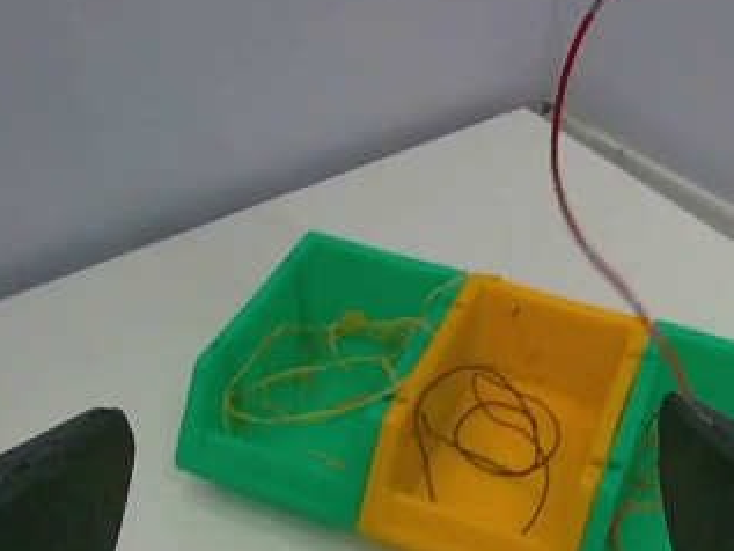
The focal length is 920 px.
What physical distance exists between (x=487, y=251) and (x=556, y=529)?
0.273 metres

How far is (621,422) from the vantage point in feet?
1.620

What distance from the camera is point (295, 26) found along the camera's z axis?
753 millimetres

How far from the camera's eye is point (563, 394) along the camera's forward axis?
0.607m

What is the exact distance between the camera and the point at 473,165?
83.9 centimetres

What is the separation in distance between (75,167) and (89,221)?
0.164ft

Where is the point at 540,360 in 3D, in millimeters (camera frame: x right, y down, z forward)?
(116, 56, 601)

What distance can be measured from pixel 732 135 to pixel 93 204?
53.2 centimetres

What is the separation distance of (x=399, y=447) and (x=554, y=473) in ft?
0.370

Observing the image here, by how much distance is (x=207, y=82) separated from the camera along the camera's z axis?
73.9 cm

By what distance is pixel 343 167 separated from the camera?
0.863 meters

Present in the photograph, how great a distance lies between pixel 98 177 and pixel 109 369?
166 mm

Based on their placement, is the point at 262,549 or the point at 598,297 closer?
the point at 262,549

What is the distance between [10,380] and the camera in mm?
647

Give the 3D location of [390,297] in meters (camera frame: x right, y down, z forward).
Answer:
(0.016, 0.015, 0.616)

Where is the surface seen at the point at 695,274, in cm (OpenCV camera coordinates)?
(26.0, -0.1, 70.8)

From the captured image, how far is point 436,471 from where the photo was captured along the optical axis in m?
0.564

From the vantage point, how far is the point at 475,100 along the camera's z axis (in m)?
0.908

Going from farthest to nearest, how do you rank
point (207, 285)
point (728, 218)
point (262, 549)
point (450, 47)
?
point (450, 47), point (728, 218), point (207, 285), point (262, 549)

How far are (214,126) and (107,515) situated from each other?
2.134ft

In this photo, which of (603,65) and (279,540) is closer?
(279,540)

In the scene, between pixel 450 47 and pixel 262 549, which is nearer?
pixel 262 549

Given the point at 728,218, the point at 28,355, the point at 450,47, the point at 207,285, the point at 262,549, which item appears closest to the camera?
the point at 262,549
